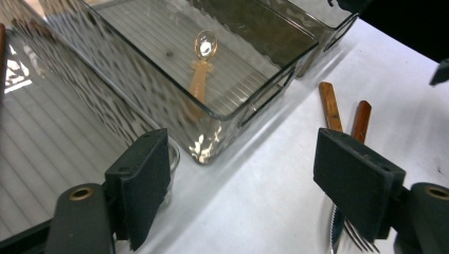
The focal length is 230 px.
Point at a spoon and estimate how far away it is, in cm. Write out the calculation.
Position in the image: (207, 43)
Endpoints: (191, 64), (211, 67)
Span in pixels = sqrt((211 - 191)^2 + (67 - 64)^2) = 20 px
Real span ≈ 2.4 cm
Depth = focal length * real span / span in pixels = 230 * 2.4 / 20 = 27.6 cm
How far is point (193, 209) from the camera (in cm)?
18.7
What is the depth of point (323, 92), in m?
0.291
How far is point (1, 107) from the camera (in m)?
0.195
